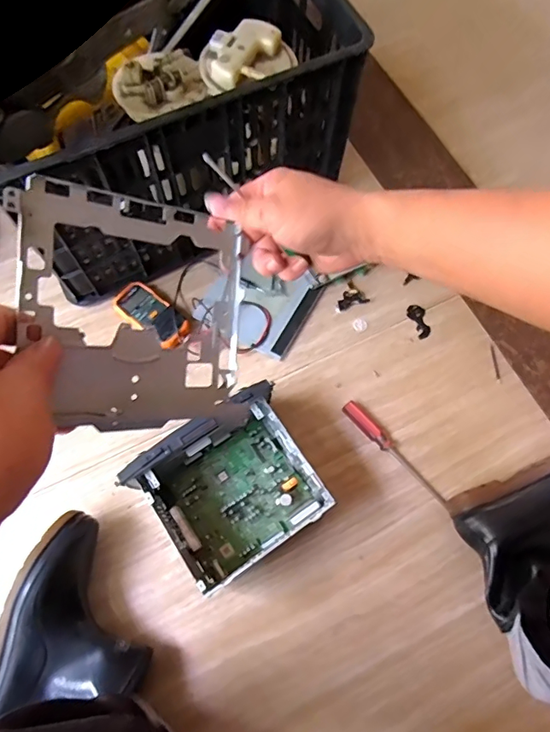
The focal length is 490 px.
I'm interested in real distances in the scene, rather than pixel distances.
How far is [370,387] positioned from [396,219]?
425 mm

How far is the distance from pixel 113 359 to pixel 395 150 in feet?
2.457

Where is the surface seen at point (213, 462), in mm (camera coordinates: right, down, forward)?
(-84, 133, 673)

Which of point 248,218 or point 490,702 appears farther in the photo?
point 490,702

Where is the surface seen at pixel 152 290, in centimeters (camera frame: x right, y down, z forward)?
(-19.1, -11.8, 76.7)

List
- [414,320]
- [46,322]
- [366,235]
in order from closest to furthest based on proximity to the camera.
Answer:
[46,322] → [366,235] → [414,320]

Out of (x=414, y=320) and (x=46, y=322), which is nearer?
(x=46, y=322)

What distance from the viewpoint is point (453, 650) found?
1.988 ft

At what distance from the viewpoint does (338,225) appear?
0.350 metres

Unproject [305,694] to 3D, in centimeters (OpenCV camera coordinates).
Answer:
(3.6, 39.3, 58.8)

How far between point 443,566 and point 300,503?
20.2 cm

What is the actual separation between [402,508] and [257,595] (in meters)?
0.223

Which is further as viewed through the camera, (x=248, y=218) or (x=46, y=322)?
(x=248, y=218)

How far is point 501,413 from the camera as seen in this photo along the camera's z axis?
73.5 centimetres

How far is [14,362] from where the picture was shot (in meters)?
0.237

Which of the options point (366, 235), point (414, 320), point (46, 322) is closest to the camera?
point (46, 322)

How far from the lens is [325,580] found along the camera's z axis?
63.9cm

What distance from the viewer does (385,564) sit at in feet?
2.122

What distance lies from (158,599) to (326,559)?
0.224 m

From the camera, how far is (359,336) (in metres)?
0.760

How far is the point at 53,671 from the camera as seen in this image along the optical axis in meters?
0.554

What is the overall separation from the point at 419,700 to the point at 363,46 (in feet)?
2.559

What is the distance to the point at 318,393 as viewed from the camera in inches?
28.38
